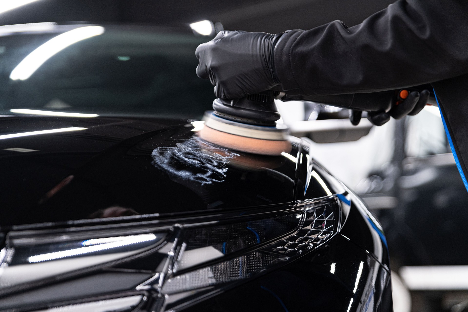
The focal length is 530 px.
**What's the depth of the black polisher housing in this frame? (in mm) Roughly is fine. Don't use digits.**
Eight hundred forty-two millimetres.

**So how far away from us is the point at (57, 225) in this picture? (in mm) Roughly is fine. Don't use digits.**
Six hundred nine millimetres.

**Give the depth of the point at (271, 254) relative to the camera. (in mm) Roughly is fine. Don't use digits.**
Six hundred ninety millimetres.

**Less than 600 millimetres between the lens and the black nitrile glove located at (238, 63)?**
No.

